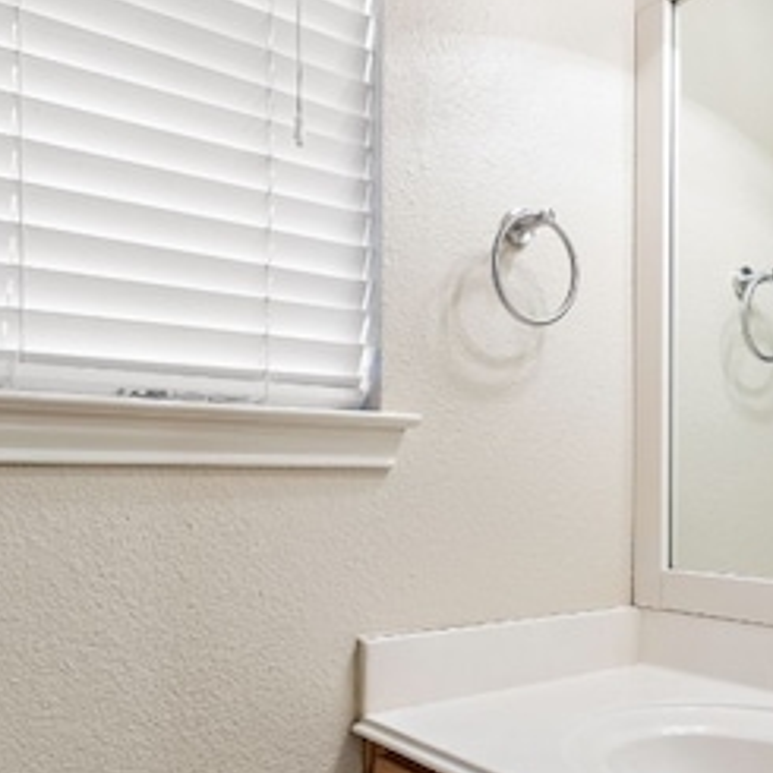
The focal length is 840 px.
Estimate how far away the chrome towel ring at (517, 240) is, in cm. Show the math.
Edge pixels: (536, 208), (536, 329)
Physical span ~ 18.1 cm
Span in the image = 329 - 208 = 121 px
Depth = focal length * physical span / span in the image = 840 * 18.1 / 121 = 125.7 cm
